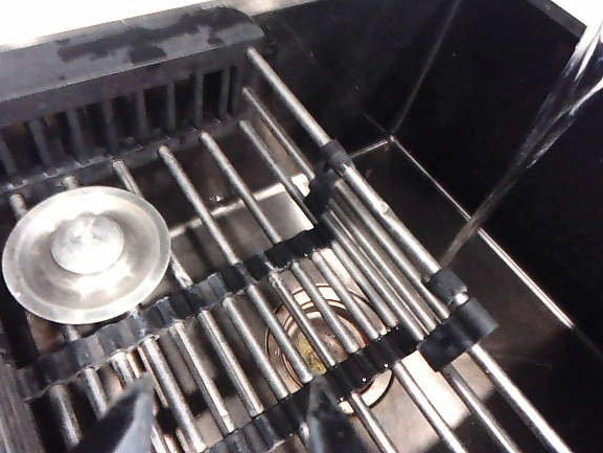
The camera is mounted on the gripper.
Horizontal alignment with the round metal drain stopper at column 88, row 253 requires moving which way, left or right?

Left for the round metal drain stopper at column 88, row 253.

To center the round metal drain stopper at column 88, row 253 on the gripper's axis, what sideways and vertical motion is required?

Shift 93 millimetres to the left and 67 millimetres down.

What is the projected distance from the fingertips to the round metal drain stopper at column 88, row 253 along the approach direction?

143 millimetres along the approach axis.

